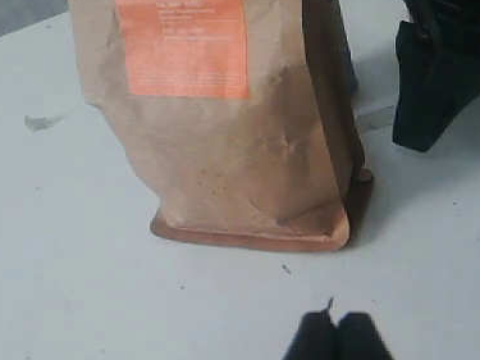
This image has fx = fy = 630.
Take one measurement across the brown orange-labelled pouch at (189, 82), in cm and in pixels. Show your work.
Actual size ≈ 10.7 cm
Opposite edges: (99, 107), (336, 43)
Size in pixels = √((336 - 99)² + (107 - 43)²) = 245 px
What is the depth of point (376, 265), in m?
0.313
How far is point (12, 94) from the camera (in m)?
0.548
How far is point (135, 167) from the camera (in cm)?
29.7
